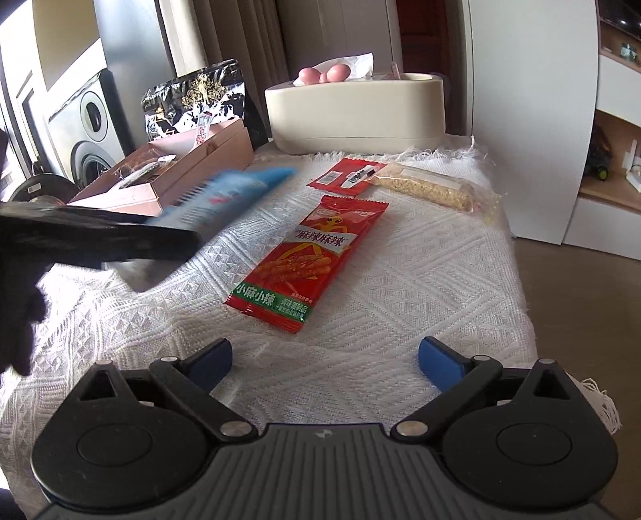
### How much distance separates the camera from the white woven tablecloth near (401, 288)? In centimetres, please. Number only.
19

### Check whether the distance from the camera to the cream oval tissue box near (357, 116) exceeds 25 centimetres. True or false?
true

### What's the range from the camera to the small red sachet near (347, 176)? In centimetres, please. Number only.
31

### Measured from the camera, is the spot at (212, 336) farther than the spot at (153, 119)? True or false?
false

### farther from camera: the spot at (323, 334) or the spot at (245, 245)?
spot at (245, 245)

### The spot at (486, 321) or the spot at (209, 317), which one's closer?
spot at (486, 321)

